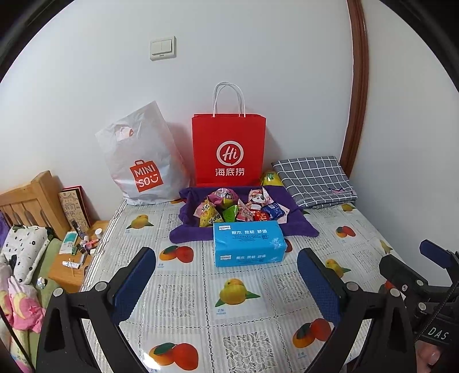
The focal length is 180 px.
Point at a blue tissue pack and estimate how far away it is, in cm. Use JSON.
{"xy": [248, 244], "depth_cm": 35.2}
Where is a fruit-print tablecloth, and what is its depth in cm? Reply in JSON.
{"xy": [241, 316], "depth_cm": 26.7}
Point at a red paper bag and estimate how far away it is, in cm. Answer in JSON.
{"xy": [229, 152], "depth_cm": 53.7}
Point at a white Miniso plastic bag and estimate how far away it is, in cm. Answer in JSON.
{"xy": [143, 161], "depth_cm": 47.1}
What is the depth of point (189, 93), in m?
0.505
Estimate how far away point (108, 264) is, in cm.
34.2
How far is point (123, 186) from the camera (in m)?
0.509
